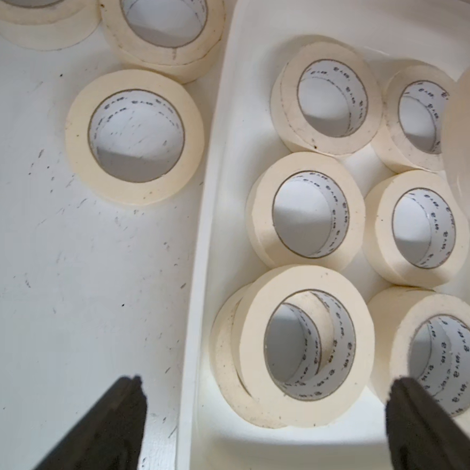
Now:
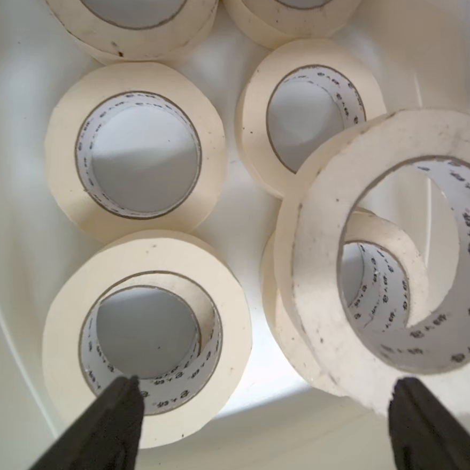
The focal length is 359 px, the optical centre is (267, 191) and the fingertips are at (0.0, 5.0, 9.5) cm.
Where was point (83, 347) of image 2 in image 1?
[265, 336]
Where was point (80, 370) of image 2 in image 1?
[262, 348]
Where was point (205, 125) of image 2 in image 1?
[354, 206]
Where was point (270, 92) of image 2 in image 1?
[397, 198]
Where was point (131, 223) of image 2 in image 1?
[296, 257]
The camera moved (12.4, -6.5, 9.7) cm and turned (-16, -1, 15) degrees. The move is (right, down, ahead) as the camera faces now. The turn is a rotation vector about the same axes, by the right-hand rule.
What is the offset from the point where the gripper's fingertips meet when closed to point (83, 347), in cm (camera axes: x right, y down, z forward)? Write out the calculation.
Same point in image 1: (265, 336)
Lens distortion: small
Corrected for the turn = (265, 336) rotated by (16, 1, -15) degrees = (294, 225)
Parallax in x = 294 − 83 = 211 px
Pixels from centre = 294 − 267 = 27 px
Depth = (focal length × move right − pixels from centre × move ahead) ÷ parallax = (359 × 12.4 − 27 × 9.7) ÷ 211 = (4451.6 − 261.9) ÷ 211 = 4189.7 ÷ 211 = 19.9 cm
Right of the camera ≈ -10.2 cm
Down from the camera ≈ 8.1 cm
From the fingertips = (right, down, depth) − fingertips = (-10.2, 8.1, 19.9) − (0.0, 5.0, 9.5) = (-10.2, 3.1, 10.4) cm
Is that point where the fingertips would close? no
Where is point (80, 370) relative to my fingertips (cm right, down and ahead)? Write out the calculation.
Same point in image 1: (262, 348)
Lens distortion: small
Corrected for the turn = (262, 348) rotated by (16, 1, -15) degrees = (294, 236)
Parallax in x = 294 − 80 = 214 px
Pixels from centre = 294 − 267 = 27 px
Depth = (focal length × move right − pixels from centre × move ahead) ÷ parallax = (359 × 12.4 − 27 × 9.7) ÷ 214 = (4451.6 − 261.9) ÷ 214 = 4189.7 ÷ 214 = 19.6 cm
Right of the camera ≈ -10.2 cm
Down from the camera ≈ 9.2 cm
From the fingertips = (right, down, depth) − fingertips = (-10.2, 9.2, 19.6) − (0.0, 5.0, 9.5) = (-10.2, 4.2, 10.1) cm
Is that point where the fingertips would close? no
